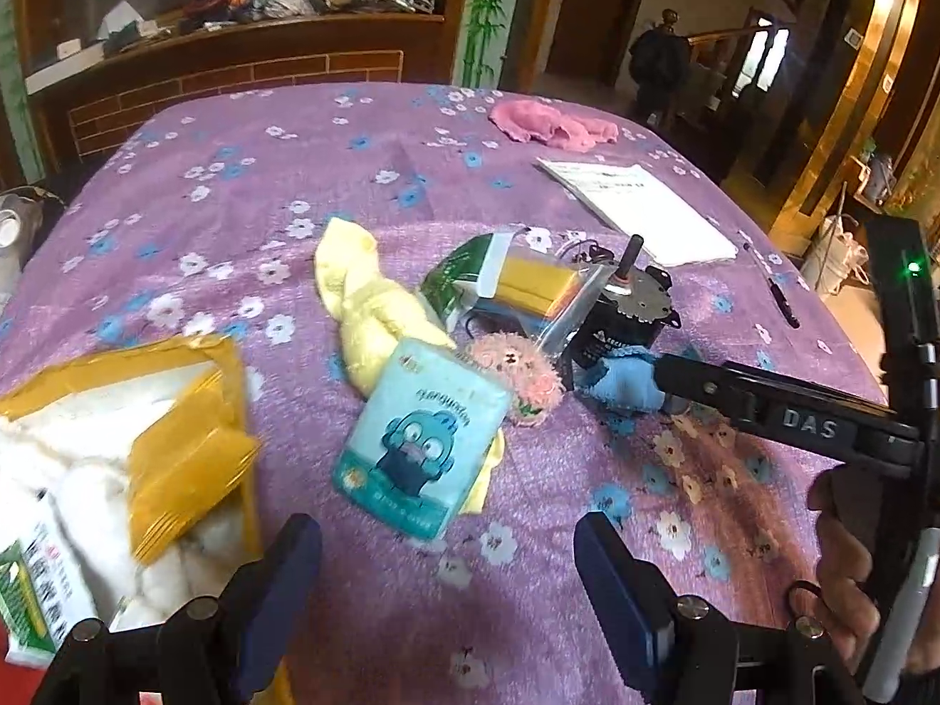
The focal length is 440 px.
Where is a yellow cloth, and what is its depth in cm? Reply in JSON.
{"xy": [368, 308], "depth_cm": 21.2}
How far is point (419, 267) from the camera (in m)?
0.292
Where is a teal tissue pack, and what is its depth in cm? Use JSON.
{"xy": [423, 436], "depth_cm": 17.7}
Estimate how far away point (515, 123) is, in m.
0.493
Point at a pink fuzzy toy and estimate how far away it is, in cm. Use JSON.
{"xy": [518, 371], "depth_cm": 22.0}
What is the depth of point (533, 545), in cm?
19.2
